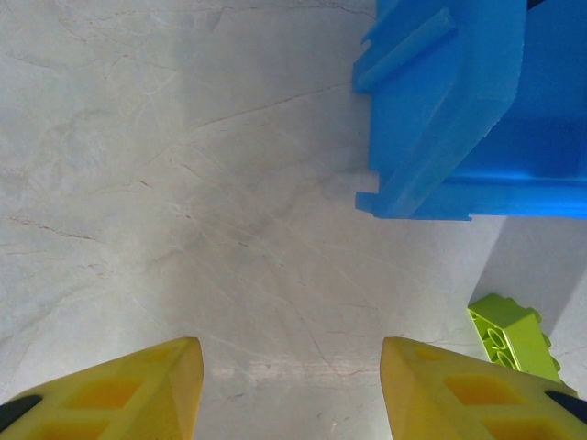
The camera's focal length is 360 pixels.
Q: Who's farther from the camera here, the spot at x=426, y=392 or the spot at x=421, y=245?
A: the spot at x=421, y=245
Q: Find the depth of the spot at x=25, y=129. I need it in mm. Roughly is fine.
A: roughly 174mm
Q: the depth at the lime-green plate @ x=509, y=335? I need it in mm. Roughly is fine.
A: roughly 185mm
